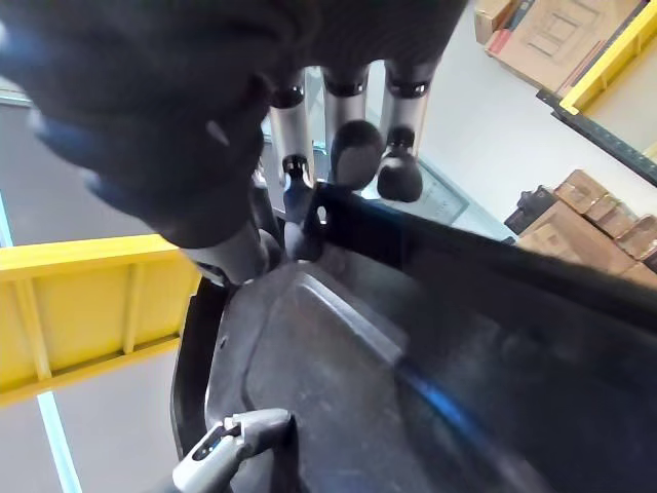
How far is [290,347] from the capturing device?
0.20 m

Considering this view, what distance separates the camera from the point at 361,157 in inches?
4.69

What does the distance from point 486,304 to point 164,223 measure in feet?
0.36

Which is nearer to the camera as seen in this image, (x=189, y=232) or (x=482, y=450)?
(x=189, y=232)

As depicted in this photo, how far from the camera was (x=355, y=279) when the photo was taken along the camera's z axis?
139 millimetres

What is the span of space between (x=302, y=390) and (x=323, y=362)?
2.8cm

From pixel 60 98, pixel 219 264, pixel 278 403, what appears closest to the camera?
pixel 60 98

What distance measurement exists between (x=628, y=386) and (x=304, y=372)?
0.460 feet

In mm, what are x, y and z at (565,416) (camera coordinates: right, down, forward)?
(82, 50, 105)

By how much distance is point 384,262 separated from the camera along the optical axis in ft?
0.40

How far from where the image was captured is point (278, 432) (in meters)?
0.18

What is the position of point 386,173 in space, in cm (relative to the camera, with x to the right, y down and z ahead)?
(2.8, -3.4, 12.3)

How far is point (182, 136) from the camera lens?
0.196ft

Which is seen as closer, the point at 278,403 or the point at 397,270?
the point at 397,270

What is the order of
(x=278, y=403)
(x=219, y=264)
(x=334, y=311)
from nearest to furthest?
(x=219, y=264) → (x=334, y=311) → (x=278, y=403)

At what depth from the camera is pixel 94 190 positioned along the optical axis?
0.277 feet

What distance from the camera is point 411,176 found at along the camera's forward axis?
125mm

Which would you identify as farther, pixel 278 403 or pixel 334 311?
pixel 278 403

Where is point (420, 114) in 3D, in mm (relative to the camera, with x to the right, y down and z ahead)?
(41, -56, 124)

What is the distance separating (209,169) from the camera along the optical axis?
2.64 inches

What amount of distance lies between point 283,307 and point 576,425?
141 mm

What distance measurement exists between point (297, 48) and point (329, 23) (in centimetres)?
1.2

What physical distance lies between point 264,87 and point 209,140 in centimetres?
1.5
